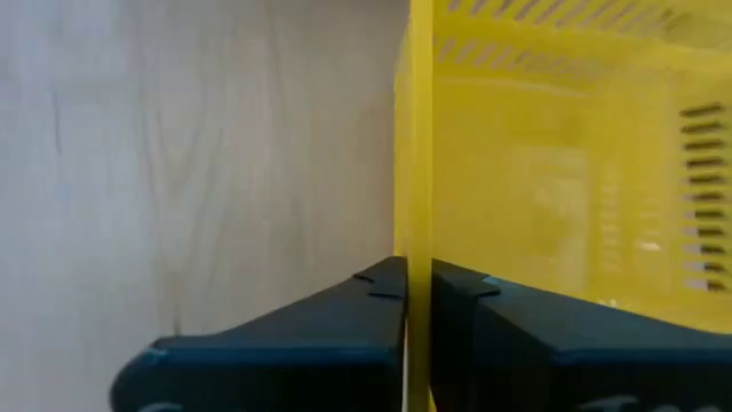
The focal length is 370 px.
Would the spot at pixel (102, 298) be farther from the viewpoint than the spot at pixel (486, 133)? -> no
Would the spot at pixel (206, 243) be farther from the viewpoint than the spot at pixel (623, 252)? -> no
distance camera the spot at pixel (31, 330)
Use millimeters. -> 109 mm
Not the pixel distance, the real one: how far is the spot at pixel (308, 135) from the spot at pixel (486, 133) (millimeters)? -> 76 mm
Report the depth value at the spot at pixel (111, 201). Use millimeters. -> 118 mm
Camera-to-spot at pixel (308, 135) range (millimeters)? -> 140 mm
